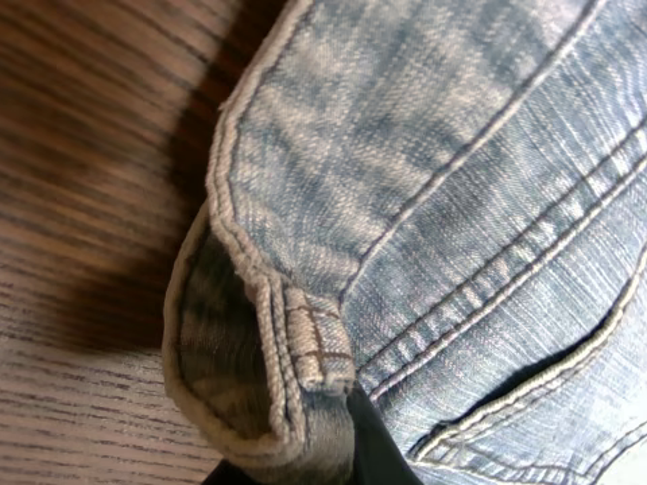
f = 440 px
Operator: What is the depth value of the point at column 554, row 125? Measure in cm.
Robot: 10 cm.
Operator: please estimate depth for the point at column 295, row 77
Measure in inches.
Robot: 3 in.
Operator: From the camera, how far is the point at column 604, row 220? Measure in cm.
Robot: 12 cm.
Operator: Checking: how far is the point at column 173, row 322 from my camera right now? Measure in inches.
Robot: 3 in.
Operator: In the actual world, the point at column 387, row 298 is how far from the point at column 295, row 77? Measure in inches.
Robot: 2 in.
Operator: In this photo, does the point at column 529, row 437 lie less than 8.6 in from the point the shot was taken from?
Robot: Yes.
